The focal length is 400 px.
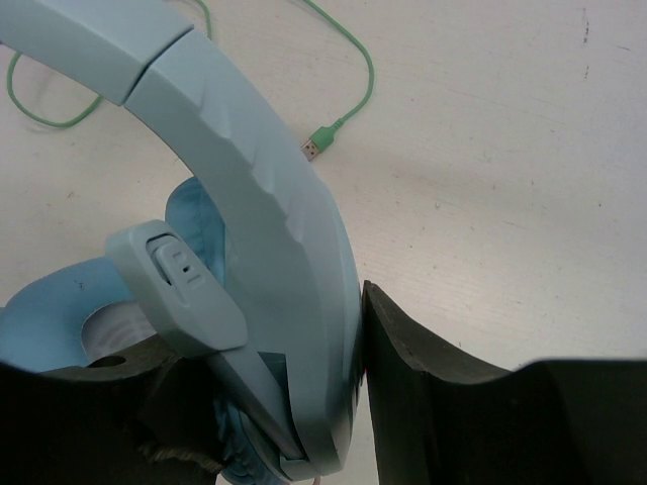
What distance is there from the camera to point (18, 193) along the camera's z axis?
0.326 metres

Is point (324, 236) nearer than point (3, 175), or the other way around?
point (324, 236)

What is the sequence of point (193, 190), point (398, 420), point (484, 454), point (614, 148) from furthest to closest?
point (614, 148) > point (193, 190) > point (398, 420) > point (484, 454)

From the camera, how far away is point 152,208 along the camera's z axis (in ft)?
1.048

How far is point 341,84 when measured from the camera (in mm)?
331

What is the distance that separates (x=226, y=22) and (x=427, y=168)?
0.217m

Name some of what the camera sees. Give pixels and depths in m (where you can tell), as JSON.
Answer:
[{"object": "slider", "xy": [177, 278], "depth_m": 0.078}, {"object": "earcup", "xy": [51, 313]}]

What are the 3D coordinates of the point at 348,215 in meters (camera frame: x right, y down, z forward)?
(0.019, -0.026, 0.312)

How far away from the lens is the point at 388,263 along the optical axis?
0.999 feet

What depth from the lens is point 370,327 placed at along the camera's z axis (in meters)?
0.125

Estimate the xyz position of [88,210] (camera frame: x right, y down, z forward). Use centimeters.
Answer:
(-19.3, -3.1, 32.1)

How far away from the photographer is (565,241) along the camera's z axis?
0.990 ft

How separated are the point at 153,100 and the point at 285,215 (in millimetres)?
33

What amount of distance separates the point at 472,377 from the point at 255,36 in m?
0.354

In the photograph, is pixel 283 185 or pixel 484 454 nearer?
pixel 484 454

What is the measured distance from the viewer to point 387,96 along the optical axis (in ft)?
1.075

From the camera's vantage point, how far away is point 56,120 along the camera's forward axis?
336mm

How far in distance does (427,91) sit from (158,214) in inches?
9.55
